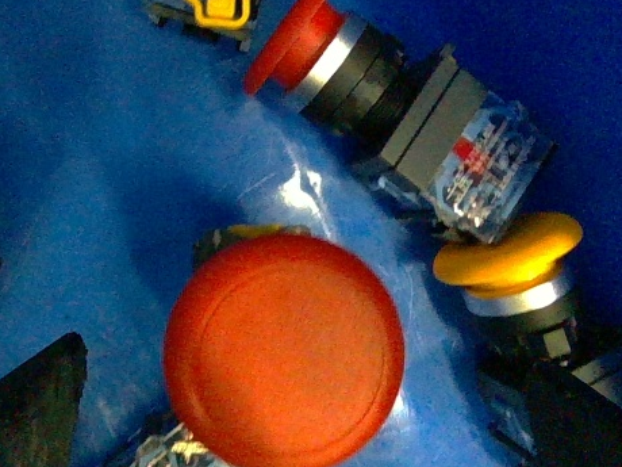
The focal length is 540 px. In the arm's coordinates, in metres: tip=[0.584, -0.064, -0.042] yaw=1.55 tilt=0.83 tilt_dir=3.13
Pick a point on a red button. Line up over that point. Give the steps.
Red button: pixel (284, 351)
Going straight down, the gripper lands at: (305, 356)
Gap right in the image ≈ -0.005 m
Gap up in the image ≈ -0.001 m
Image right, in the arm's axes = (cos(yaw), sin(yaw)) = (cos(1.55), sin(1.55)) = (0.021, 1.000)
Image up, in the arm's axes = (-sin(yaw), cos(yaw)) = (-1.000, 0.021)
Move = gap right × image right + gap up × image up = -0.005 × (0.021, 1.000) + (-0.001) × (-1.000, 0.021) = (0.001, -0.005) m
Target = tip + move = (0.584, -0.064) + (0.001, -0.005) = (0.585, -0.069) m
Length of the move = √(0.001² + (-0.005)²) = 0.005 m
Lined up before moving (within 0.02 m)? 0.005 < 0.02, so yes
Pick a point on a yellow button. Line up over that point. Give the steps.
Yellow button: pixel (509, 251)
Going straight down, the gripper lands at: (305, 356)
Gap right in the image ≈ 0.053 m
Gap up in the image ≈ 0.029 m
Image right, in the arm's axes = (cos(yaw), sin(yaw)) = (cos(1.55), sin(1.55)) = (0.021, 1.000)
Image up, in the arm's axes = (-sin(yaw), cos(yaw)) = (-1.000, 0.021)
Move = gap right × image right + gap up × image up = 0.053 × (0.021, 1.000) + 0.029 × (-1.000, 0.021) = (-0.028, 0.054) m
Target = tip + move = (0.584, -0.064) + (-0.028, 0.054) = (0.556, -0.010) m
Length of the move = √((-0.028)² + 0.054²) = 0.061 m
Lined up before moving (within 0.02 m)? 0.061 ≥ 0.02, so no
